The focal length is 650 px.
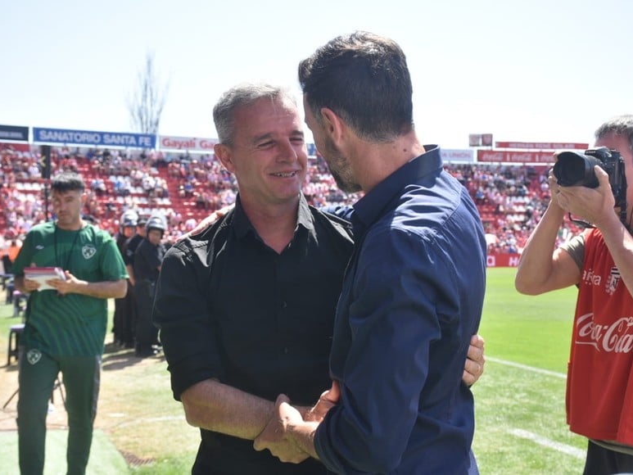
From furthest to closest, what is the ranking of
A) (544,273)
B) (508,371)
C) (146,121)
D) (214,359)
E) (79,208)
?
(146,121), (508,371), (79,208), (544,273), (214,359)

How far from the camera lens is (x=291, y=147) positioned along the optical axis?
101 inches

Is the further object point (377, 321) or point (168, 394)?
point (168, 394)

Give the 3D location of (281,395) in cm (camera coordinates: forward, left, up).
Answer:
(208, 11, -50)

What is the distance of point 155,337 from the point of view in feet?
34.6

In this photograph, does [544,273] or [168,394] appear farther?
[168,394]

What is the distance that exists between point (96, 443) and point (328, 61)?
5180 mm

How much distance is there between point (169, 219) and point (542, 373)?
28.4 meters

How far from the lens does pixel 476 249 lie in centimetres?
185

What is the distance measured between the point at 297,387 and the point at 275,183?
781mm

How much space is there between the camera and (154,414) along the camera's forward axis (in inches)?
271

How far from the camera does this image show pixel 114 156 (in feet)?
140

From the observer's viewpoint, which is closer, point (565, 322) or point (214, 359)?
point (214, 359)

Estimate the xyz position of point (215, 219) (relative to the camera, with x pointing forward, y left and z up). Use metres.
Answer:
(2.83, 0.44, 0.08)

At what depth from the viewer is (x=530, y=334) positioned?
12.7m

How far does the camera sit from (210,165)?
151 feet

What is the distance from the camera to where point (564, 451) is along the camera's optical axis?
19.1ft

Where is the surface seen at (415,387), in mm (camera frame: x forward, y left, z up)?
(1610, -243, -368)

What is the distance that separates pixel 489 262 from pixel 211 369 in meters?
35.4

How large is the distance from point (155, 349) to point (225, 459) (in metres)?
8.67

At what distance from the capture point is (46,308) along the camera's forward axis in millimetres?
4867

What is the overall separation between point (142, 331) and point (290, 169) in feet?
27.6

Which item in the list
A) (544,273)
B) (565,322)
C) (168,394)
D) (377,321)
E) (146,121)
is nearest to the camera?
(377,321)
